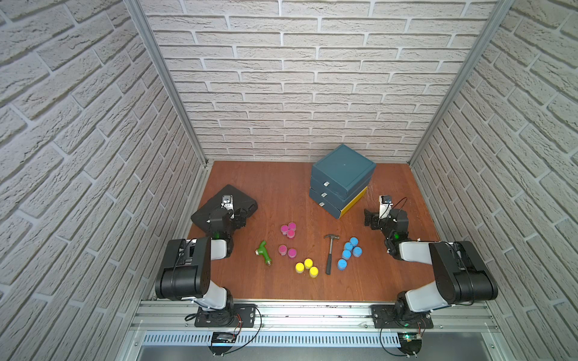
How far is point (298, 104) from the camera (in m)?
1.003
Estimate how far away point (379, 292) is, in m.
0.812
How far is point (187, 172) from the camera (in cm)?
109.1
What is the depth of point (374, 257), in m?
0.892
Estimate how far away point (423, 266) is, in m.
0.869
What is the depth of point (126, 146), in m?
0.689
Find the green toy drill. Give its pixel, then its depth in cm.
(262, 250), 88.8 cm
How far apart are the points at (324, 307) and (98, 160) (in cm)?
84.3
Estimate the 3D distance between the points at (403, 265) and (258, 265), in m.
0.582
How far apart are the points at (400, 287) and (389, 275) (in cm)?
5.4
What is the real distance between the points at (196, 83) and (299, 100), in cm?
44.9
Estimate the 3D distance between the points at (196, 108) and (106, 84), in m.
0.408
